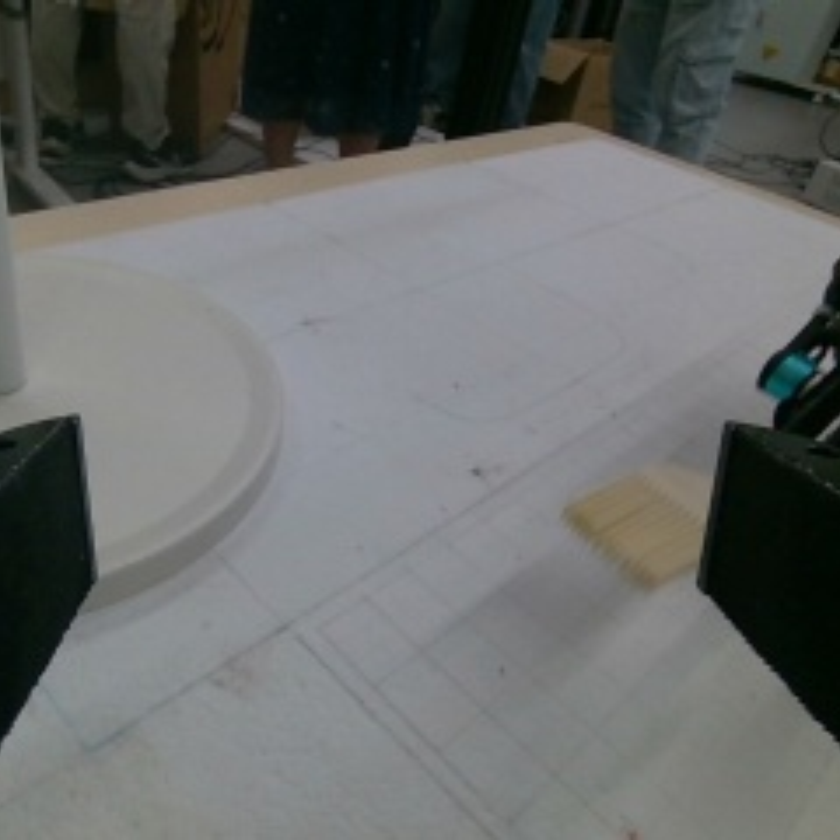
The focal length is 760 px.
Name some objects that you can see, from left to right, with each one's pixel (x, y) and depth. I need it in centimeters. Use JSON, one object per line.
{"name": "cardboard box", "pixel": [572, 85], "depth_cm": 266.5}
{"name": "wooden brush", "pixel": [649, 523], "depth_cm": 20.1}

